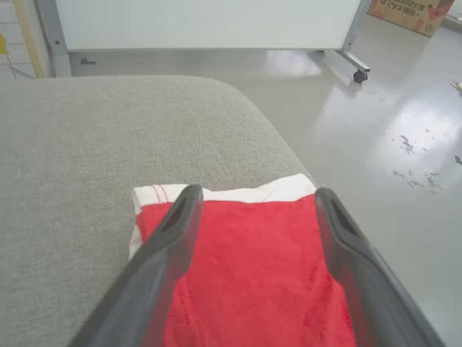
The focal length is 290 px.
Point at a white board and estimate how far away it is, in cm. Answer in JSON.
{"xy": [136, 4], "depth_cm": 83.1}
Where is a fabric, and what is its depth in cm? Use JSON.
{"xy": [259, 321], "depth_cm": 16.2}
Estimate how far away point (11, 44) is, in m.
0.66
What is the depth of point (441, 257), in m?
0.67
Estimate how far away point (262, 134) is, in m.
0.36
